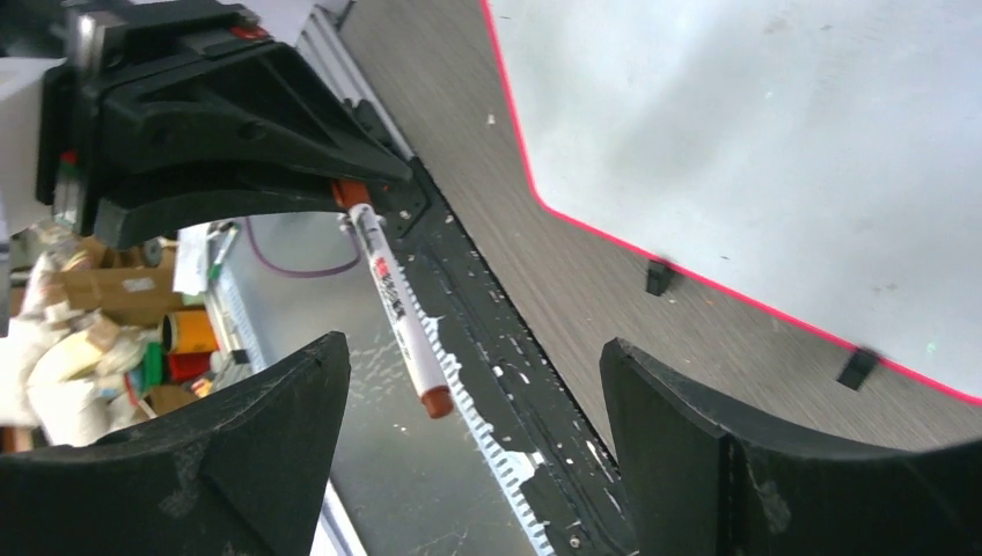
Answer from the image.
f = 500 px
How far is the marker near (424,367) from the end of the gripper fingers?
approximately 0.030 m
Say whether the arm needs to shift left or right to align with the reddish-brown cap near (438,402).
left
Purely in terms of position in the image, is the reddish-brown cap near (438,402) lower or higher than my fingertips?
lower
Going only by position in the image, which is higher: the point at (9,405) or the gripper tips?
the gripper tips
